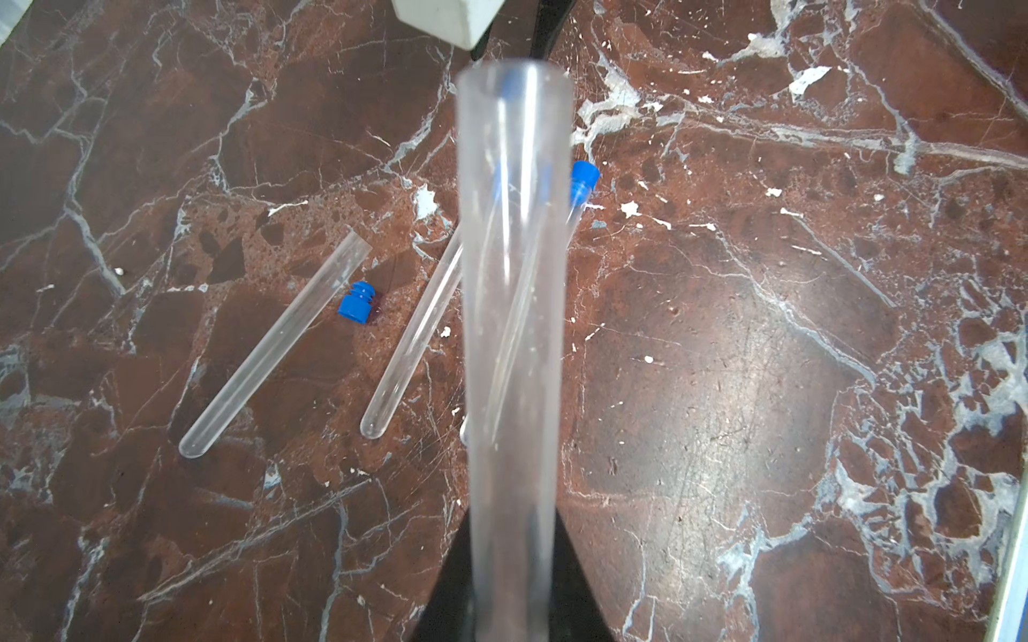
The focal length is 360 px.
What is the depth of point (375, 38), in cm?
25.0
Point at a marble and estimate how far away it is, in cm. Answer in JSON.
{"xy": [794, 426], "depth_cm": 18.5}
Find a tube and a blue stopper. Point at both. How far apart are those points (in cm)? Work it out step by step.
Tube: at (348, 257), depth ≈ 21.8 cm
Blue stopper: at (355, 308), depth ≈ 20.2 cm
Difference in the image plane ≈ 3.1 cm
Depth difference = 21.8 - 20.2 = 1.6 cm
Straight-line distance = √(difference in the image plane² + depth difference²) = √(3.1² + 1.6²) = 3.5 cm
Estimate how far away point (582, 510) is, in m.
0.187
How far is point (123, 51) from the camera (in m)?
0.266
